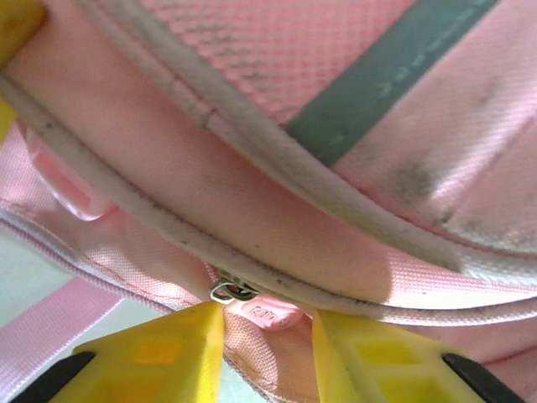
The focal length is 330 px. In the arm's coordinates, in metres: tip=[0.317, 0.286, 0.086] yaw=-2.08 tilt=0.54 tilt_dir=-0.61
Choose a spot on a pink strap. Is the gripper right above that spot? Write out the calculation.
Pink strap: pixel (36, 336)
Going straight down, the gripper lands at: (270, 315)
Gap right in the picture ≈ -0.105 m
Gap up in the picture ≈ -0.025 m
Picture right, in the arm's axes = (cos(yaw), sin(yaw)) = (cos(-2.08), sin(-2.08)) = (-0.487, -0.873)
Picture up, in the arm's axes = (-sin(yaw), cos(yaw)) = (0.873, -0.487)
Move = gap right × picture right + gap up × picture up = -0.105 × (-0.487, -0.873) + (-0.025) × (0.873, -0.487) = (0.029, 0.104) m
Goal = tip + move = (0.317, 0.286) + (0.029, 0.104) = (0.346, 0.390) m
Distance to move = √(0.029² + 0.104²) = 0.108 m
Lined up (within 0.02 m)? 0.108 ≥ 0.02, so no
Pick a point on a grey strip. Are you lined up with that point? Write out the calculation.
Grey strip: pixel (346, 111)
Going straight down, the gripper lands at: (270, 315)
Gap right in the picture ≈ 0.010 m
Gap up in the picture ≈ 0.047 m
Picture right, in the arm's axes = (cos(yaw), sin(yaw)) = (cos(-2.08), sin(-2.08)) = (-0.487, -0.873)
Picture up, in the arm's axes = (-sin(yaw), cos(yaw)) = (0.873, -0.487)
Move = gap right × picture right + gap up × picture up = 0.010 × (-0.487, -0.873) + 0.047 × (0.873, -0.487) = (0.036, -0.032) m
Goal = tip + move = (0.317, 0.286) + (0.036, -0.032) = (0.353, 0.254) m
Distance to move = √(0.036² + (-0.032)²) = 0.048 m
Lined up (within 0.02 m)? 0.048 ≥ 0.02, so no
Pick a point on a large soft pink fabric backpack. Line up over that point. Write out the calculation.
Large soft pink fabric backpack: pixel (332, 153)
Going straight down, the gripper lands at: (270, 315)
Gap right in the picture ≈ 0.008 m
Gap up in the picture ≈ 0.040 m
Picture right, in the arm's axes = (cos(yaw), sin(yaw)) = (cos(-2.08), sin(-2.08)) = (-0.487, -0.873)
Picture up, in the arm's axes = (-sin(yaw), cos(yaw)) = (0.873, -0.487)
Move = gap right × picture right + gap up × picture up = 0.008 × (-0.487, -0.873) + 0.040 × (0.873, -0.487) = (0.031, -0.026) m
Goal = tip + move = (0.317, 0.286) + (0.031, -0.026) = (0.348, 0.260) m
Distance to move = √(0.031² + (-0.026)²) = 0.040 m
Lined up before the move (within 0.02 m)? 0.040 ≥ 0.02, so no
